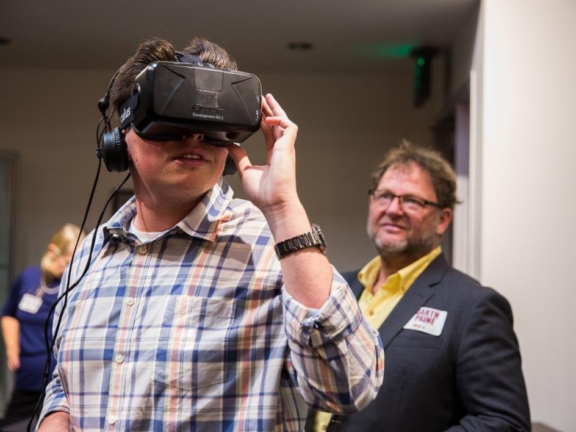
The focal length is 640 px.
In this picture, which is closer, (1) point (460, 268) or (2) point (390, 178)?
(2) point (390, 178)

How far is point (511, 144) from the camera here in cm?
279

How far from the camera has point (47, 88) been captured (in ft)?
15.7

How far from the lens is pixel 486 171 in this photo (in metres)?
2.80

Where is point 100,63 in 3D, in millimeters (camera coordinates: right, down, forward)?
(-1289, -1054, 4442)

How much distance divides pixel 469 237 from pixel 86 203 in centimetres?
293

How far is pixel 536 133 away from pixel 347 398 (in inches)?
90.7

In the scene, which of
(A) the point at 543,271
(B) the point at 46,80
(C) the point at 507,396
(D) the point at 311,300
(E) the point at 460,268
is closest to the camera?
(D) the point at 311,300

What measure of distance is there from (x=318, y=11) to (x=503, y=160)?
3.99 ft

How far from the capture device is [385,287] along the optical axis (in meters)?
1.92

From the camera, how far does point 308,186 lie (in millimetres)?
4830

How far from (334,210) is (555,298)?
223 cm

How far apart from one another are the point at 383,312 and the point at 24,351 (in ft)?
7.29

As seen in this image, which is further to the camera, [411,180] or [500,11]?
[500,11]

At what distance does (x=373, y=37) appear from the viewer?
370cm

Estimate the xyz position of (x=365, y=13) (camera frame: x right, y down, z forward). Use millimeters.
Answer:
(394, -1033, 3265)

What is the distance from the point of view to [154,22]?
3.45 metres

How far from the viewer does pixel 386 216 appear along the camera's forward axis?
2.00m

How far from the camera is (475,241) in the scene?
9.70 ft

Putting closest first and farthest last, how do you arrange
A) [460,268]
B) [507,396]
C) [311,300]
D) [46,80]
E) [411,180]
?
[311,300]
[507,396]
[411,180]
[460,268]
[46,80]

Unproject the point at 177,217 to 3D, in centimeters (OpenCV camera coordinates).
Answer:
(-18, 0, 103)

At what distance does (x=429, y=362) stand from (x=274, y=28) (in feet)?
8.01

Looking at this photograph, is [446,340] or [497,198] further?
[497,198]
